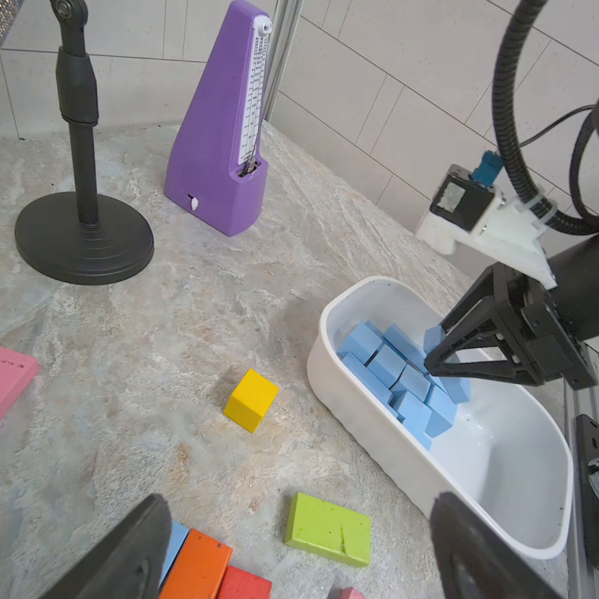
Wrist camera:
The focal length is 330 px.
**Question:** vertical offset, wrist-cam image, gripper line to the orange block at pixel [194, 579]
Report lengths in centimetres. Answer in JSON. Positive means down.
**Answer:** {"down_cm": 12.0}

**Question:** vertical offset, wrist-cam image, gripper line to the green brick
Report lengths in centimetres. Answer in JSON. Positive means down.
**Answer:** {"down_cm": 13.9}

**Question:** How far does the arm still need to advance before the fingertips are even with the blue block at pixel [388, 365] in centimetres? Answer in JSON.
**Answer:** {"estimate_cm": 20.4}

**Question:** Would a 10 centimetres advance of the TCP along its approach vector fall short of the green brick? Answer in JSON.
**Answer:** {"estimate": false}

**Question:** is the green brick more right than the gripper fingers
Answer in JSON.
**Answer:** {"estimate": true}

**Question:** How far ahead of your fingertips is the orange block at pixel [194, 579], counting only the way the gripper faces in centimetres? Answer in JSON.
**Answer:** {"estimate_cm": 4.2}

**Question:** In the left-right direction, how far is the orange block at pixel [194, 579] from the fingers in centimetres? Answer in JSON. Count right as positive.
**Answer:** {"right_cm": -6.0}

